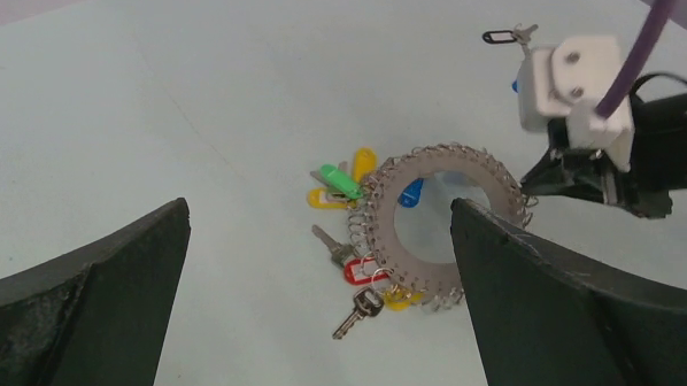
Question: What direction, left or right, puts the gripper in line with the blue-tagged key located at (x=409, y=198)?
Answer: To reach the blue-tagged key located at (x=409, y=198), the hand has to go right.

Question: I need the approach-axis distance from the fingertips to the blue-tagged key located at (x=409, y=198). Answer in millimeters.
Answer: The approach depth from the fingertips to the blue-tagged key located at (x=409, y=198) is about 168 mm.

